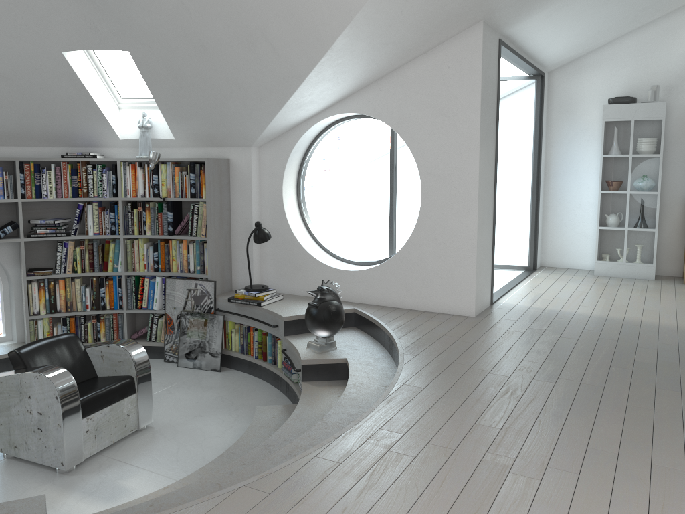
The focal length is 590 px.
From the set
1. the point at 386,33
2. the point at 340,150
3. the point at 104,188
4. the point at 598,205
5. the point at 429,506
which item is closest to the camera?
the point at 429,506

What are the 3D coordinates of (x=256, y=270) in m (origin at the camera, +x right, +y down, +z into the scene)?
(-0.88, 0.32, 6.05)

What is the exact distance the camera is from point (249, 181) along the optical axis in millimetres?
5919

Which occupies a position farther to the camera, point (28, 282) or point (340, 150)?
point (340, 150)

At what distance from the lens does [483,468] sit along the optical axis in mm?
2528

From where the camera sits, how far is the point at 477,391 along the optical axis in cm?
340

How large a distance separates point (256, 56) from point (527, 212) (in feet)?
84.5

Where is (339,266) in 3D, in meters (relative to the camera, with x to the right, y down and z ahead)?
(-0.03, 0.27, 5.76)

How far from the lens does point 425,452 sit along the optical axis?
2.66 meters

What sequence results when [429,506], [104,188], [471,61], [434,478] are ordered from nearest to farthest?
[429,506] < [434,478] < [471,61] < [104,188]

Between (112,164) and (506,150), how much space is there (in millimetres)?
25003

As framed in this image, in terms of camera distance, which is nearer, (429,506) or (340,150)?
(429,506)

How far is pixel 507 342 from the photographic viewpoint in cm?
435

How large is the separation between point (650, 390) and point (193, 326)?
4.05 metres

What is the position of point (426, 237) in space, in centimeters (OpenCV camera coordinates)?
(74, -1, 522)

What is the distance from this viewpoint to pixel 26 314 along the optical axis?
5.79 metres

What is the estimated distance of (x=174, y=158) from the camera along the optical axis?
5829mm

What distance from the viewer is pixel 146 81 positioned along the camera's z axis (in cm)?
524

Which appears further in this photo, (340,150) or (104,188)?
(340,150)

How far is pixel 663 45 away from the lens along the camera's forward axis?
6799mm

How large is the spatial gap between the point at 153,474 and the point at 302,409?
40.6 inches

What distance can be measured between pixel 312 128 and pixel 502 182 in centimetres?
2433

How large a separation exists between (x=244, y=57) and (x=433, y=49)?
1.60 m
